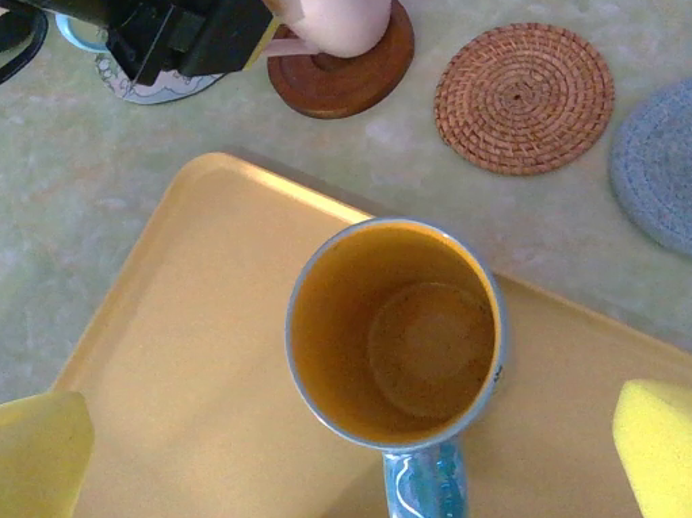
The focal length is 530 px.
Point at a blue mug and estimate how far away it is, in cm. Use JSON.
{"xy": [397, 326], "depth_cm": 30.1}
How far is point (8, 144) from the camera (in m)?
0.477
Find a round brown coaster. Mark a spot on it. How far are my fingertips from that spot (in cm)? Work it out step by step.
Where the fingertips would meet: at (352, 411), depth ≈ 9.3 cm
Round brown coaster: at (526, 95), depth ≈ 33.0 cm
Ahead = object depth - fingertip depth = 33.0 - 9.3 = 23.7 cm
Right of the fingertips ≈ 11.4 cm
Down from the fingertips ≈ -10.5 cm
Total distance = sqrt(ahead^2 + right^2 + down^2) = sqrt(23.7^2 + 11.4^2 + (-10.5)^2) = 28.3 cm
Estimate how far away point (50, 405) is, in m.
0.084
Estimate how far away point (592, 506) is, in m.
0.251
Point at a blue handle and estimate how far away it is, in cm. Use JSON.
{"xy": [427, 484], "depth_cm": 18.7}
